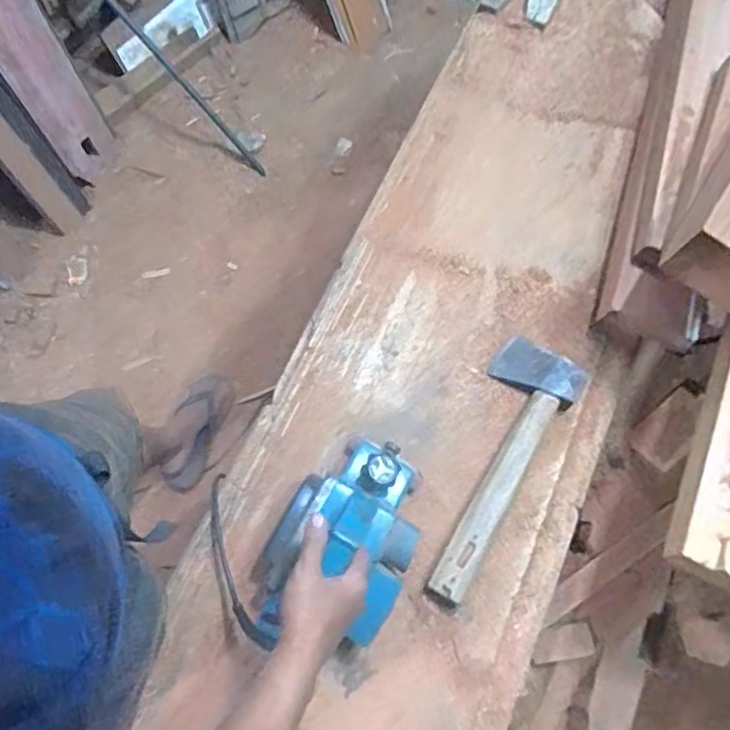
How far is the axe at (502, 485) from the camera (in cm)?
79.2
